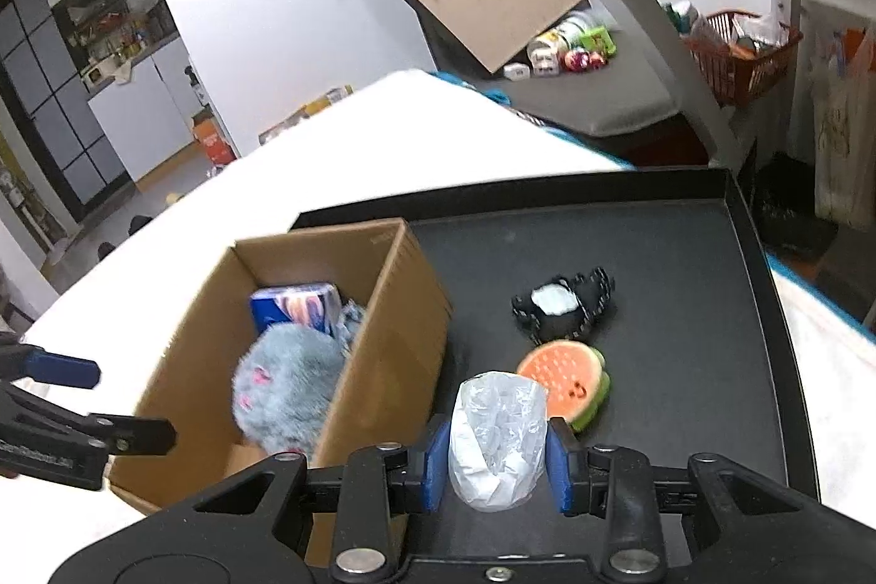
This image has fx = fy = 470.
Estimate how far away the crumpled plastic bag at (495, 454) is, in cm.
13.3
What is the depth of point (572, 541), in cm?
22.5
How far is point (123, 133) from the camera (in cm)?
191.2
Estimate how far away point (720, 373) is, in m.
0.267
